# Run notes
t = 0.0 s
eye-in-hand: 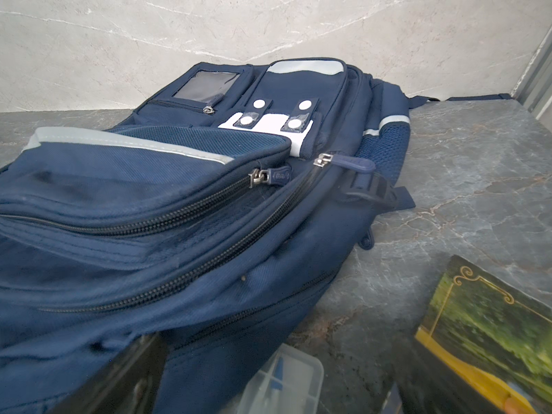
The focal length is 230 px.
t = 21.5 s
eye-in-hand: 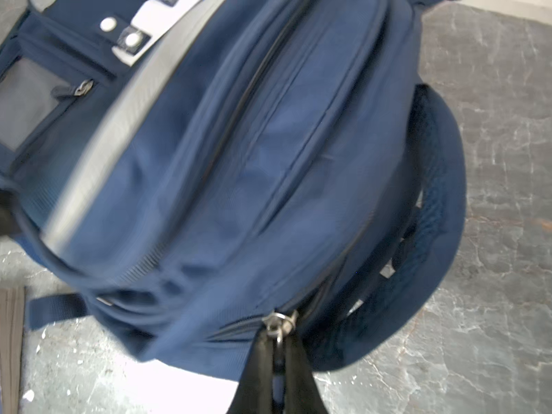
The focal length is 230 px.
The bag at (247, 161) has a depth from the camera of 9.2 centimetres.
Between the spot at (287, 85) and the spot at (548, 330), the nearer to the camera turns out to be the spot at (287, 85).
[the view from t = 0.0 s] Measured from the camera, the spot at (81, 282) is 11.3 centimetres away.
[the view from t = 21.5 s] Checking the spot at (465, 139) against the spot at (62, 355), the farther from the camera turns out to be the spot at (62, 355).
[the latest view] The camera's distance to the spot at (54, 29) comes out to 22.2 centimetres.
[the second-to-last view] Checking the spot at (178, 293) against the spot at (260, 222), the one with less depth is the spot at (178, 293).
